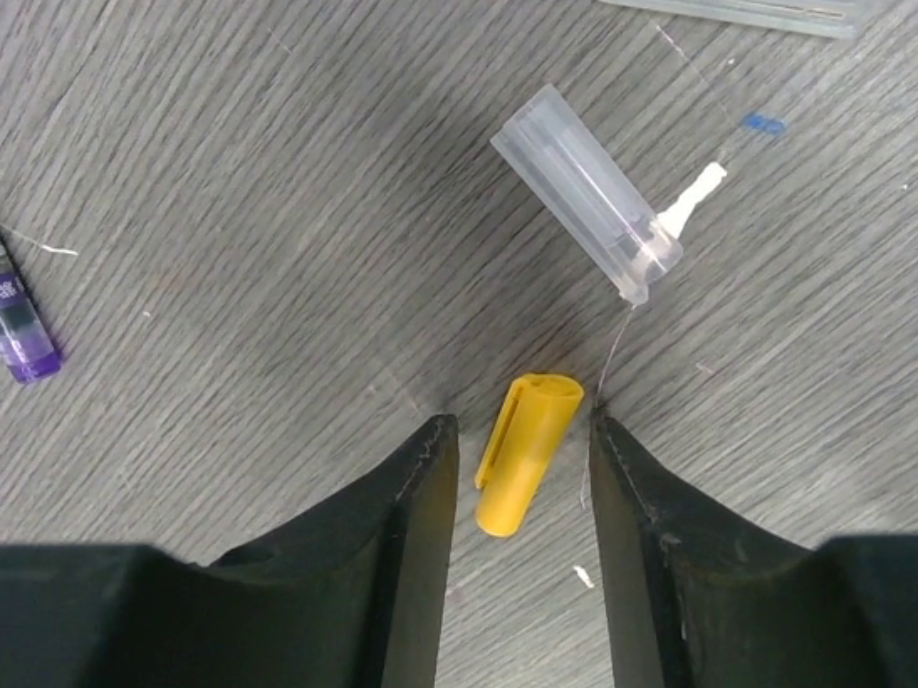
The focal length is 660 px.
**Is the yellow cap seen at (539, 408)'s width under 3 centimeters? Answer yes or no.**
yes

